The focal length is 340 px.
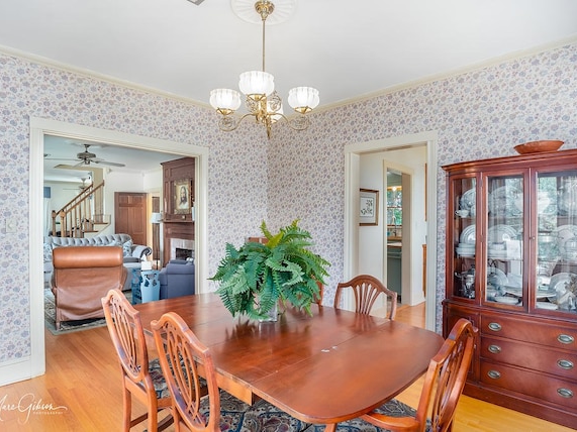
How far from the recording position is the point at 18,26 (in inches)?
95.2

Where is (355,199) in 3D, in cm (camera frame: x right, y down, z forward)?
(74, -19, 384)

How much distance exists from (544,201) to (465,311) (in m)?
0.95

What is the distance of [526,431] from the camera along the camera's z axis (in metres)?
2.17

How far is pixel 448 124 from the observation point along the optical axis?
10.0ft

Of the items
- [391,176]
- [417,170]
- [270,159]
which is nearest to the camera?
[270,159]

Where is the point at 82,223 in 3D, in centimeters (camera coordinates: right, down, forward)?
(-530, 20, 886)

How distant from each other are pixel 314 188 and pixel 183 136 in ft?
5.36

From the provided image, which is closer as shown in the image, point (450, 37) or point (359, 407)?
point (359, 407)

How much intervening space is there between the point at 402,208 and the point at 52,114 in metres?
4.50

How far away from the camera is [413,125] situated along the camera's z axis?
3285 millimetres

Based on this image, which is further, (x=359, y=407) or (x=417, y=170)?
(x=417, y=170)

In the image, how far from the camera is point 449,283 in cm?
274

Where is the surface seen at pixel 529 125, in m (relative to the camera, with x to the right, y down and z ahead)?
(1.85, -0.69, 2.64)

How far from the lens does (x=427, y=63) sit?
2893 mm

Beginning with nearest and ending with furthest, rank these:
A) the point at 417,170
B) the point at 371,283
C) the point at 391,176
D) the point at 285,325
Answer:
the point at 285,325, the point at 371,283, the point at 417,170, the point at 391,176

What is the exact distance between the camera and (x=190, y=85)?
3.46 m

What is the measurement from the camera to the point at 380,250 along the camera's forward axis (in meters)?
4.91

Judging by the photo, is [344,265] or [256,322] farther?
[344,265]

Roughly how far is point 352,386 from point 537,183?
2.02 meters

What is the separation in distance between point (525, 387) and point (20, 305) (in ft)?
12.7

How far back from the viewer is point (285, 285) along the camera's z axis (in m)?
1.72

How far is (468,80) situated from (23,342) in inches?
171
